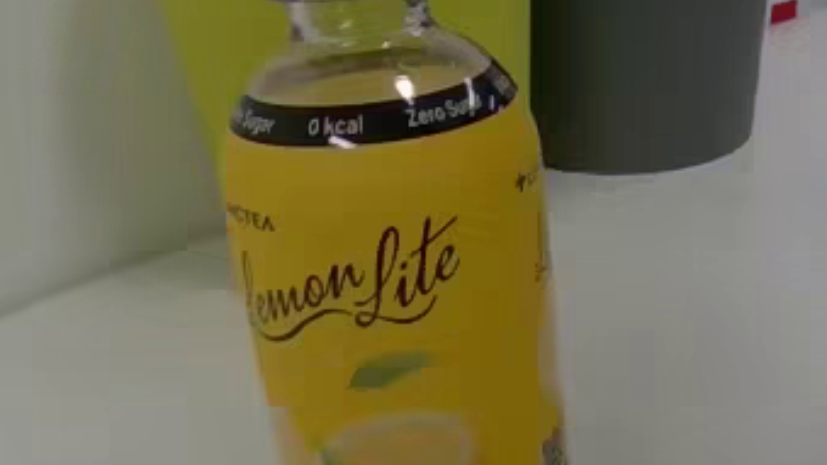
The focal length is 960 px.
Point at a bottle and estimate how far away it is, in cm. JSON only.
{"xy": [387, 237], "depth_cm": 16.3}
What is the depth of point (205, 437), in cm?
38.4
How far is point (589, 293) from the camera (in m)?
0.453
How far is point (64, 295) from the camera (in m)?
0.522
